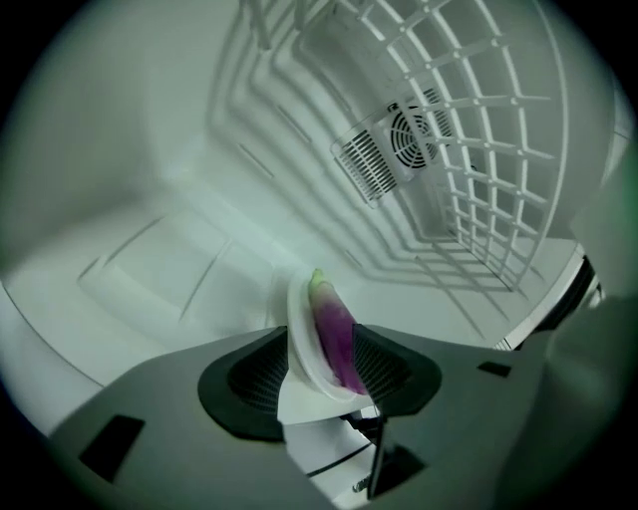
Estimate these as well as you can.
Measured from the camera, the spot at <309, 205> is 197 mm away.
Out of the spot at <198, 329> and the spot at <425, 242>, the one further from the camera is the spot at <425, 242>.
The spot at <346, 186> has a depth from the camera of 188 mm.
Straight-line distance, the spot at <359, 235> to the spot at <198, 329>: 232 mm.
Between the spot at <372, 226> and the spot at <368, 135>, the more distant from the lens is the spot at <372, 226>.
